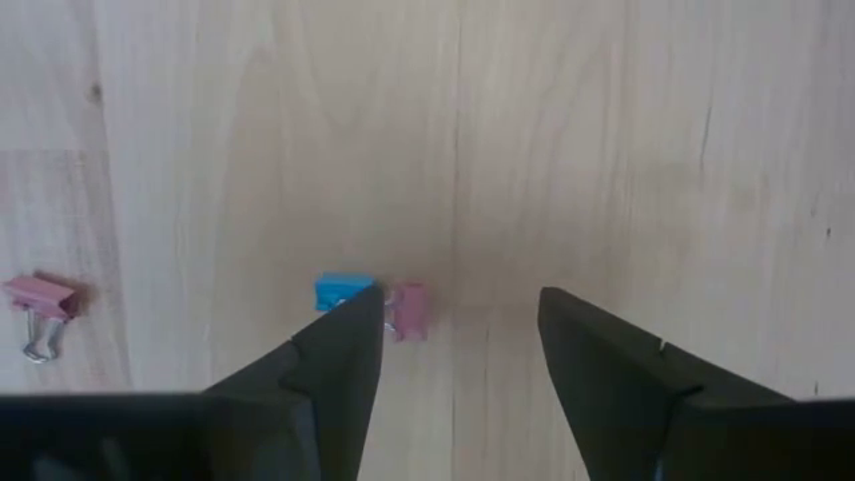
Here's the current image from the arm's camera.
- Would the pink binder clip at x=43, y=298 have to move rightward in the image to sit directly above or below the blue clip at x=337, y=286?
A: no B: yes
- B
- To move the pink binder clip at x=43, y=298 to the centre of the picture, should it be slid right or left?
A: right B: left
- A
